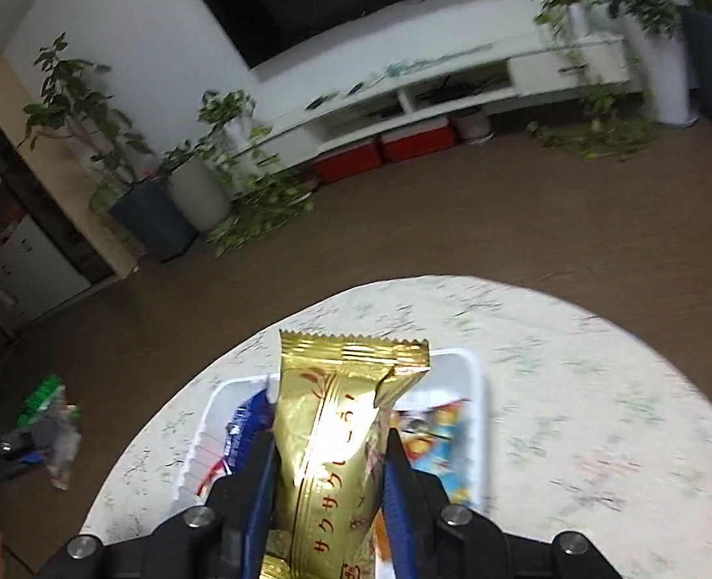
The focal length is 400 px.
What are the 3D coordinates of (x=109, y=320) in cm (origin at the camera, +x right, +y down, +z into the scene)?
(-165.0, 16.8, 231.2)

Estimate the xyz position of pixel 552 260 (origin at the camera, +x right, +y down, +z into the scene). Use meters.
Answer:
(0.573, -0.099, 1.066)

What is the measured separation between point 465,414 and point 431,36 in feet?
6.353

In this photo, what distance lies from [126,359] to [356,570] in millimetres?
2089

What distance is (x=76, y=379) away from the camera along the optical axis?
1955 mm

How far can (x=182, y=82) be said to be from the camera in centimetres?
191.6

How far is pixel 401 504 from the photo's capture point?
7.9 cm

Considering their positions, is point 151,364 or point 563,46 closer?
point 563,46

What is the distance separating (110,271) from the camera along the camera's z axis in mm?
2828

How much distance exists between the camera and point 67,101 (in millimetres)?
1742

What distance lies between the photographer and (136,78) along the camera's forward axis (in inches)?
74.85

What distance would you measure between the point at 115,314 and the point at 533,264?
8.088ft

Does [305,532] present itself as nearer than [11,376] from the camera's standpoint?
Yes

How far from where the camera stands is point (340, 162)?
1999 millimetres

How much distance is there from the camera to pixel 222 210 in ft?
7.316

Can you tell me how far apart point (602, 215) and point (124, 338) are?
234.8 cm

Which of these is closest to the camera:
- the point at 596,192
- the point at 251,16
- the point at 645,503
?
the point at 645,503

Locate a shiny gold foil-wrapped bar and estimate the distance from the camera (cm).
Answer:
(332,475), 9.8 cm
